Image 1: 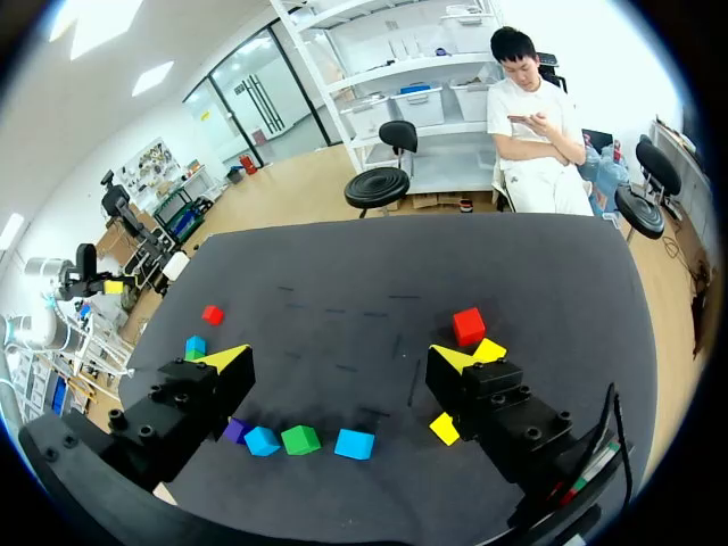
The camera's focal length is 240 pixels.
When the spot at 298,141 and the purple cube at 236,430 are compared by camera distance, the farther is the spot at 298,141.
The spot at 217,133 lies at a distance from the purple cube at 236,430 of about 5.30 m.
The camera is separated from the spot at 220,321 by 0.44 m.
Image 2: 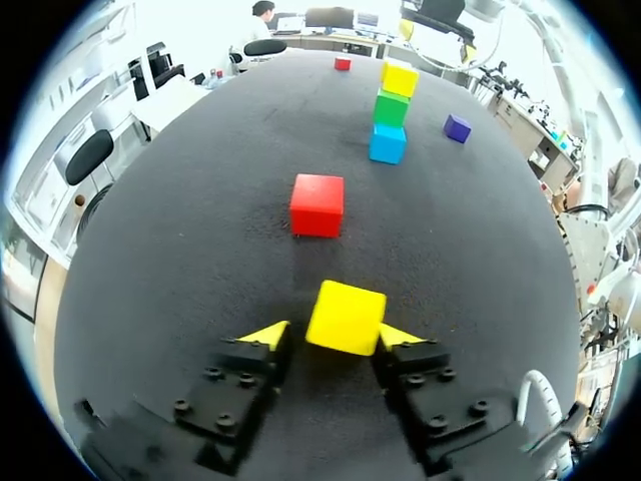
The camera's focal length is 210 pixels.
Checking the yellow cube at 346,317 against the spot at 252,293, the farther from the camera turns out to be the spot at 252,293.
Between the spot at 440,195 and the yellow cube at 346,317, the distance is 0.16 m.
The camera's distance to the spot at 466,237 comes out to 0.16 m.
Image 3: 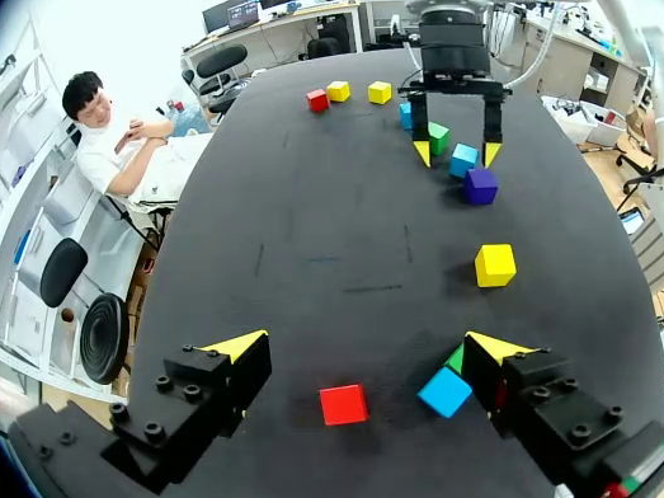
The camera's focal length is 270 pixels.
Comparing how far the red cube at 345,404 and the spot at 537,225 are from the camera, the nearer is the red cube at 345,404.
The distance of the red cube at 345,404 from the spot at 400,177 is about 0.26 m.
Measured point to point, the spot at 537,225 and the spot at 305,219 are 0.28 m apart.
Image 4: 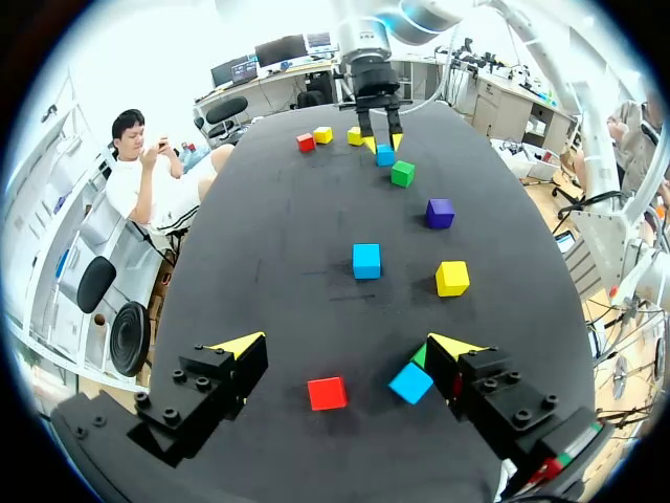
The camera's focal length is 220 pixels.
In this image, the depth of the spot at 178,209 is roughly 0.88 m.
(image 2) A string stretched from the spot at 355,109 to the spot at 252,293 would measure 0.27 m.
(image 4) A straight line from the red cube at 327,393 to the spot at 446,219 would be 0.26 m long.
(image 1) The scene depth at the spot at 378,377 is 0.26 m.
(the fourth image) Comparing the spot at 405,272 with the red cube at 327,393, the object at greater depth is the spot at 405,272.
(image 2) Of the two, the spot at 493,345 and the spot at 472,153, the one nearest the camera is the spot at 493,345.
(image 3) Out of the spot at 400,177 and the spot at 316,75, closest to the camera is the spot at 400,177.
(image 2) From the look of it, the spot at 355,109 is 0.25 m from the camera.
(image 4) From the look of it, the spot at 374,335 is 0.23 m from the camera.
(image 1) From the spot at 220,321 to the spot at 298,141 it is 3.86 m.
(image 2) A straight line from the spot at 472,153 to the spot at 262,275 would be 0.32 m long.
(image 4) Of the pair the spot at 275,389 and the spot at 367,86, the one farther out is the spot at 367,86.
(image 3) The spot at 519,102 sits 0.37 m from the camera.
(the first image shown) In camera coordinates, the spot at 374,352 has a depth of 0.29 m.
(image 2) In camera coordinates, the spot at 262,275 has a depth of 0.13 m.
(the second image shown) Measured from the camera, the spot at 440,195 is 0.18 m away.
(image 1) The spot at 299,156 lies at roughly 3.74 m from the camera.
